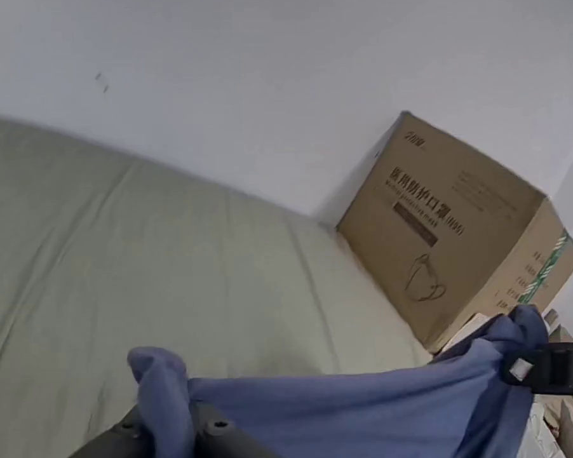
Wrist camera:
Estimate depth: the spot at (x=429, y=145).
=> 111.1 cm
Check which of the spot at (x=314, y=317) and the spot at (x=235, y=300) is farther from the camera.
=> the spot at (x=314, y=317)
Distance from camera to the spot at (x=315, y=173) minus distance to the spot at (x=196, y=267): what is it?
=> 60.3 cm
Is the spot at (x=335, y=199) further back in the scene than the spot at (x=220, y=25)?
=> yes
Say how far the spot at (x=429, y=145) is from the spot at (x=235, y=300).
=> 84.1 cm
